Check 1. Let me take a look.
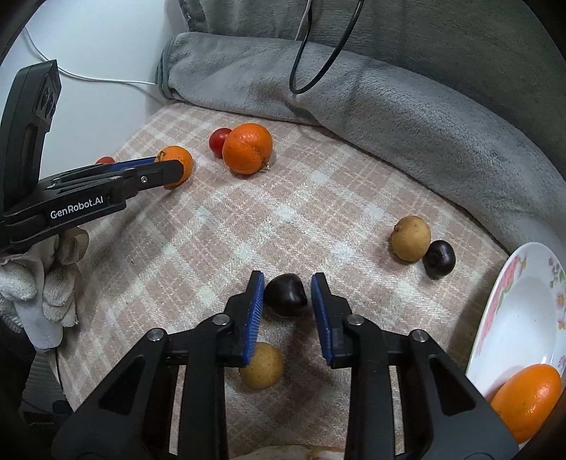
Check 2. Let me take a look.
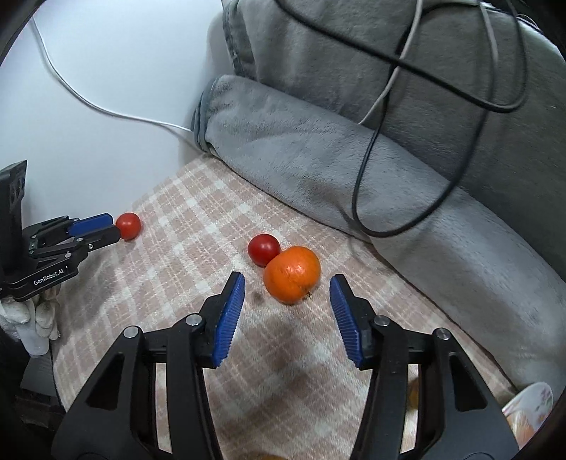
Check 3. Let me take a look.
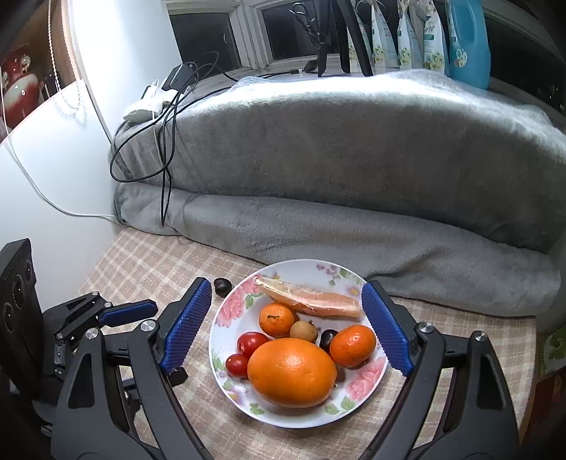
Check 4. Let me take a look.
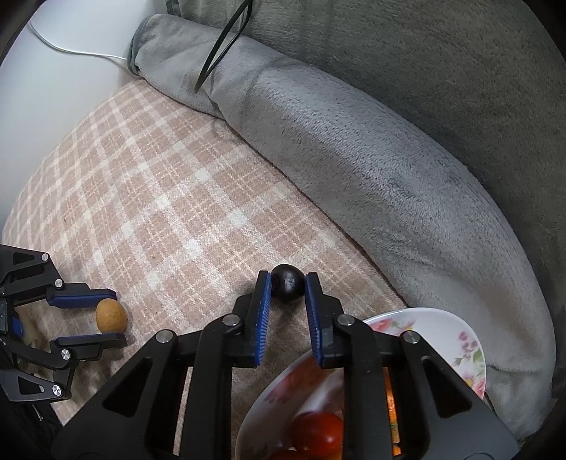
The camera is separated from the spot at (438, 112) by 90 millimeters.
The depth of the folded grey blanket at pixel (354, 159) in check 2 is 153 millimeters.
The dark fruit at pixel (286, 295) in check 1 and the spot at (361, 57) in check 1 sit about 185 millimeters from each other.
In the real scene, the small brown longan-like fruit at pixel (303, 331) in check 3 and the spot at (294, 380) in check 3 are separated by 60 millimeters, point to point.
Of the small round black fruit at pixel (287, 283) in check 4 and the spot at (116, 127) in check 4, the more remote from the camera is the spot at (116, 127) in check 4.
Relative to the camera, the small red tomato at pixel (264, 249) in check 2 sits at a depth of 162 millimeters.
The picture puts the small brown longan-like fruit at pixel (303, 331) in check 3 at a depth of 187 millimeters.
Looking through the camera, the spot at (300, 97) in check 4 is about 117 millimeters away.
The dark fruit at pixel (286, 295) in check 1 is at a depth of 111 millimeters.
